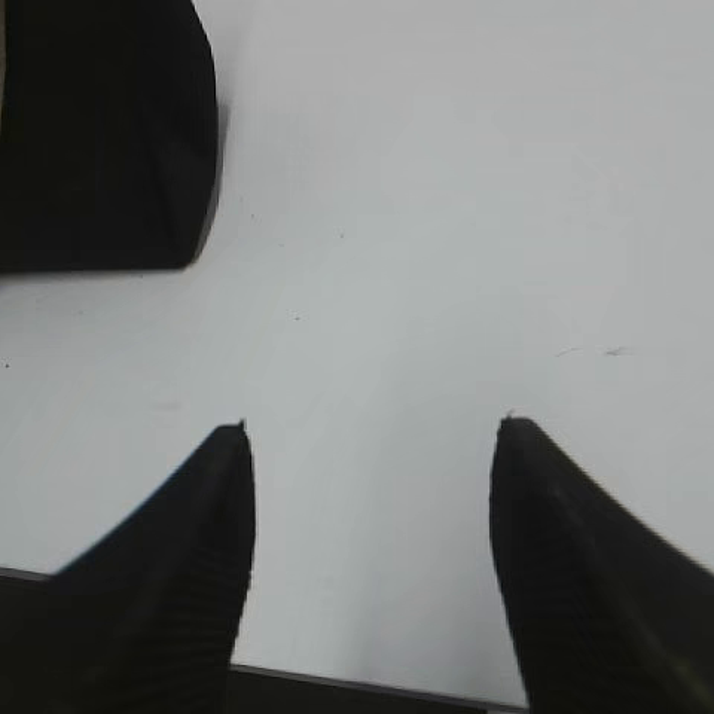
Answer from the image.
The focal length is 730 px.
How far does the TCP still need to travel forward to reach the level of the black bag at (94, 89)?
25.9 centimetres ahead.
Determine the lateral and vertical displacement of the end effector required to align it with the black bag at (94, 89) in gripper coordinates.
Move 12.5 centimetres to the left and 3.4 centimetres up.
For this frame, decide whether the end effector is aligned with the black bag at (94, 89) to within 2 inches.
Nope.
